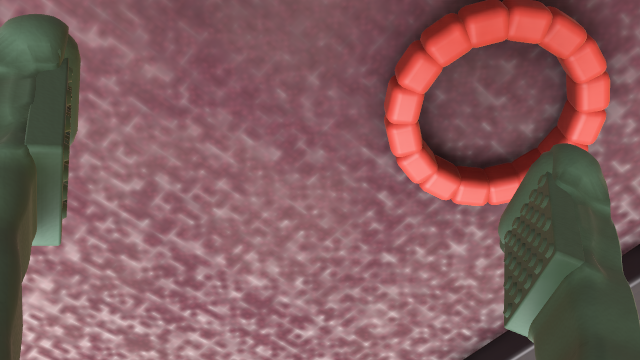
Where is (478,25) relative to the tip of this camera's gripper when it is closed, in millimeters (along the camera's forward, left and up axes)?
(24, -45, 32)

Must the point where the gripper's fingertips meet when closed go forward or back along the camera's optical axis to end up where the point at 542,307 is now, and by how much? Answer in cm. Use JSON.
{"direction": "back", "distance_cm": 2.3}

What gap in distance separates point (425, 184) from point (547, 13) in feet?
0.201

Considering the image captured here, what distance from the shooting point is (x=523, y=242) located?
0.127 m

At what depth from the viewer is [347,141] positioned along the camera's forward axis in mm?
192

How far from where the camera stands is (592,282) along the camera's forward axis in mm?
104

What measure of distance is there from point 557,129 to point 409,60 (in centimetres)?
5.6

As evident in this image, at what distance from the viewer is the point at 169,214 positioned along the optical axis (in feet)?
0.679

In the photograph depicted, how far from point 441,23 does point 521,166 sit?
0.056 metres

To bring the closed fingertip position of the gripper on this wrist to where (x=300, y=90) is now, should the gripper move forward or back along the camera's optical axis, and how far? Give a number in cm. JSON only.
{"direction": "forward", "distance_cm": 4.6}

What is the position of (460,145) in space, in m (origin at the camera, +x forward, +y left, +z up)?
(0.194, -0.046, 0.011)

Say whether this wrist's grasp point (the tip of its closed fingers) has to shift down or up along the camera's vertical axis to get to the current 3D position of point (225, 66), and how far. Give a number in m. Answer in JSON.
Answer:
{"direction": "up", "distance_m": 0.024}

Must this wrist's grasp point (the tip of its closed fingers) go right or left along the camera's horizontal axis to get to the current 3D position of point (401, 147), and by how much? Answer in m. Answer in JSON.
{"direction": "right", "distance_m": 0.027}

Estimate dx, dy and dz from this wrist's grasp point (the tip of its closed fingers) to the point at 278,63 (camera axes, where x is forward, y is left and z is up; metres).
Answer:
(0.041, 0.010, 0.025)

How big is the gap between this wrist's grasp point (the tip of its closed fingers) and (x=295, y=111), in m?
0.052

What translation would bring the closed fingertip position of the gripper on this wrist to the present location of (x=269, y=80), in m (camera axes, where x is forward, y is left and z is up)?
(0.044, 0.013, 0.020)

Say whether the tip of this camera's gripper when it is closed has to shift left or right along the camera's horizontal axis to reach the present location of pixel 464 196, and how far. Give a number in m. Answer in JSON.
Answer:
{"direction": "right", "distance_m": 0.048}

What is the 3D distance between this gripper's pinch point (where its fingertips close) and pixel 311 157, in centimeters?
6.0

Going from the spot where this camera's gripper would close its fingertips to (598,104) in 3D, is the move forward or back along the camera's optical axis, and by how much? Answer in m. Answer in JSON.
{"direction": "forward", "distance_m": 0.038}

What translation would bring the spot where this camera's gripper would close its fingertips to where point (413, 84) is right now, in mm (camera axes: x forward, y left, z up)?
(33, -29, 17)
